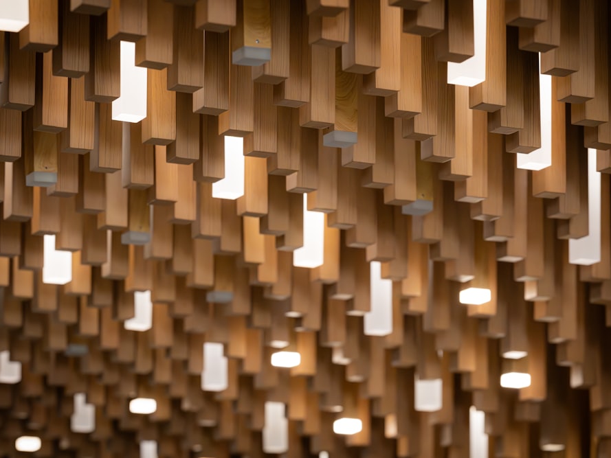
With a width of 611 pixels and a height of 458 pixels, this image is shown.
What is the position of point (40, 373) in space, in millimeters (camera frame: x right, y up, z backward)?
(-1244, -680, -5803)

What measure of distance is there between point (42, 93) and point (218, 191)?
70 cm

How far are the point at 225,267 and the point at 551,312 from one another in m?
1.22

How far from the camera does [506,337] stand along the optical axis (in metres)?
4.84

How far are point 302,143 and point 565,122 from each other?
80 centimetres

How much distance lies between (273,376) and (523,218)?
1782mm

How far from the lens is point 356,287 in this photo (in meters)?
4.62

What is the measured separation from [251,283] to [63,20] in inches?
65.0

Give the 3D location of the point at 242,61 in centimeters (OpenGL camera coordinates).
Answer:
(-15, 41, -301)

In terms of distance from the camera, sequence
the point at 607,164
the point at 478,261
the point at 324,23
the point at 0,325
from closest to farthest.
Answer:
1. the point at 324,23
2. the point at 607,164
3. the point at 478,261
4. the point at 0,325

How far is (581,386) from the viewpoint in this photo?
4.95m

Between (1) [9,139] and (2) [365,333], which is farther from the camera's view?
(2) [365,333]

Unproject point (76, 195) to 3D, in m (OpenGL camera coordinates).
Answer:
(-0.75, 0.11, -4.06)

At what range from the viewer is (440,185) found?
13.4ft

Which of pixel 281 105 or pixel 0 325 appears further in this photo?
pixel 0 325

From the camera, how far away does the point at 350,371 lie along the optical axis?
530 centimetres

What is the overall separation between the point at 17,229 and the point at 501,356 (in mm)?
2031

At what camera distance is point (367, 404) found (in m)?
5.77

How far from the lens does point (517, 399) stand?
214 inches

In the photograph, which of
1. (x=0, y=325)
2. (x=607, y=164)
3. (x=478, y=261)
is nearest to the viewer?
(x=607, y=164)

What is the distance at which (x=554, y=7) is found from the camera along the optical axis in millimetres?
3106

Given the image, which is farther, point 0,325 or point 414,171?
point 0,325

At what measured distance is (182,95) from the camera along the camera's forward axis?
348 cm
